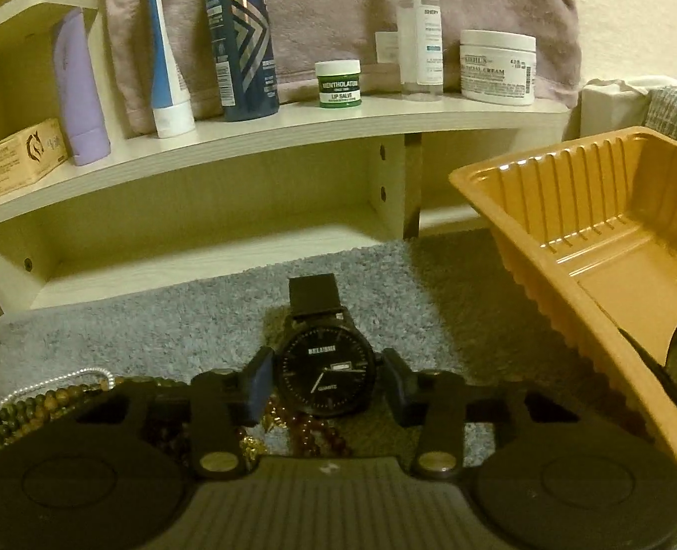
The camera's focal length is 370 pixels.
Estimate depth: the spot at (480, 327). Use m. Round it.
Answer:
0.19m.
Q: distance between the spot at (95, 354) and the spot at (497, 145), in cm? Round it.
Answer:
37cm.
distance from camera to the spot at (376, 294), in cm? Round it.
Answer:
22cm.
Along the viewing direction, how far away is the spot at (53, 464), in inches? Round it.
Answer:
2in.
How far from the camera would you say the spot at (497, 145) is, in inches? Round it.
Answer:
13in.
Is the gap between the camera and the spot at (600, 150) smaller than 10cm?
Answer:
No.
